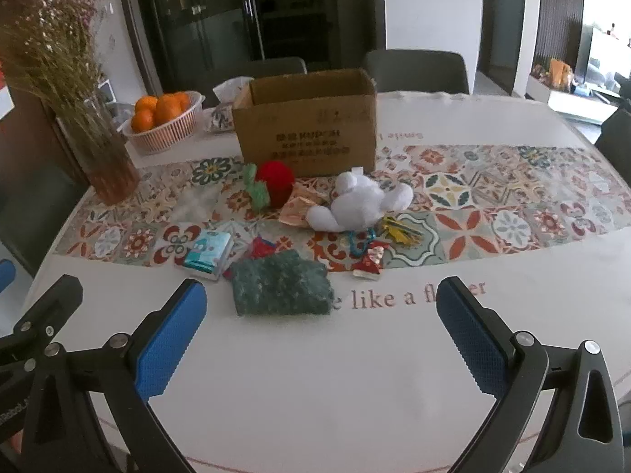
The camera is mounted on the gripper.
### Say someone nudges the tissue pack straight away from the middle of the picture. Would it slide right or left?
left

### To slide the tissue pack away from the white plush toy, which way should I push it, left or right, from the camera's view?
left

